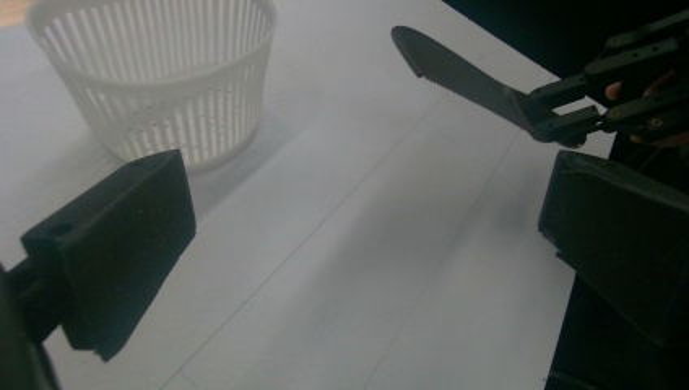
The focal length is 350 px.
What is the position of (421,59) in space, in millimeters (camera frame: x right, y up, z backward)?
(38, 66, -172)

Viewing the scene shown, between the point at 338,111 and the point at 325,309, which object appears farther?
the point at 338,111

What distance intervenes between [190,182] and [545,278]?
30.4cm

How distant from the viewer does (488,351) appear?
0.256 meters

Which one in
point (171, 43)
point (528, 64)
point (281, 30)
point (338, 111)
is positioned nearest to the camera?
point (171, 43)

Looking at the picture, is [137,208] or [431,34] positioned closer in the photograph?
[137,208]

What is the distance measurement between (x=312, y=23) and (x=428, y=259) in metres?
0.293

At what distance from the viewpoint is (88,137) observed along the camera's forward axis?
0.257 metres

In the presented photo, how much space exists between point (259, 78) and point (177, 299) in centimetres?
15.5

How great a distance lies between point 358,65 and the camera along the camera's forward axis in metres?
0.385

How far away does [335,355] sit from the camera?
227 mm

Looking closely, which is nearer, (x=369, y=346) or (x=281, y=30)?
(x=369, y=346)

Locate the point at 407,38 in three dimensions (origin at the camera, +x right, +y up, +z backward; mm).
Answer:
(31, 79, -176)

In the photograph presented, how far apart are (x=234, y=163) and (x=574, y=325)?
1.009ft

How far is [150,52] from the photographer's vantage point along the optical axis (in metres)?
0.263

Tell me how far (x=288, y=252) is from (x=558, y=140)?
21.1 cm

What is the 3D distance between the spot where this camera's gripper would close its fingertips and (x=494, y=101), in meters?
0.148

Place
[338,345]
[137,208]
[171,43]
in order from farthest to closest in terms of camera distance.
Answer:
[171,43], [338,345], [137,208]

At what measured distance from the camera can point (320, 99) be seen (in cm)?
34.2

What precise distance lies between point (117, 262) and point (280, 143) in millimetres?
246

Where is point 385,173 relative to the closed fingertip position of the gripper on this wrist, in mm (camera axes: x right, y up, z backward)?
(32, 15, -209)

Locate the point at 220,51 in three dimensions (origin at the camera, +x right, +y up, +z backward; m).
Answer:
(-0.106, 0.123, -0.299)

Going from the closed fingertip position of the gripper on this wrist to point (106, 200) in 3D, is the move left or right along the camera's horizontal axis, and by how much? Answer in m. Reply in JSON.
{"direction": "left", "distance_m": 0.047}

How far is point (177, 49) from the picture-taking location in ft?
0.918

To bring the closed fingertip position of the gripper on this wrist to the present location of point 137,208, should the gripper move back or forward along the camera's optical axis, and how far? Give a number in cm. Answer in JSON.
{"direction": "back", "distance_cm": 4.1}

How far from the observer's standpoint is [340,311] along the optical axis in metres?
0.242

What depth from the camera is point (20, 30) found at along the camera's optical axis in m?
0.288
